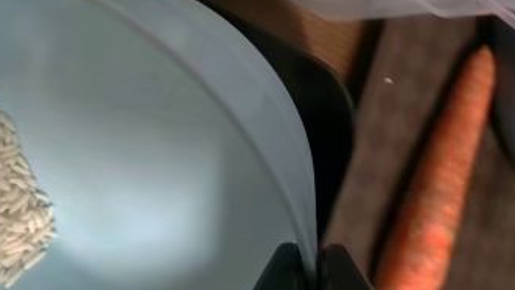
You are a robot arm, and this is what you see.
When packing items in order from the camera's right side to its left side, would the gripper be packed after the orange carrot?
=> Yes.
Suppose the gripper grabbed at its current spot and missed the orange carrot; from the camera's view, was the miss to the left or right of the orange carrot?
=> Left.
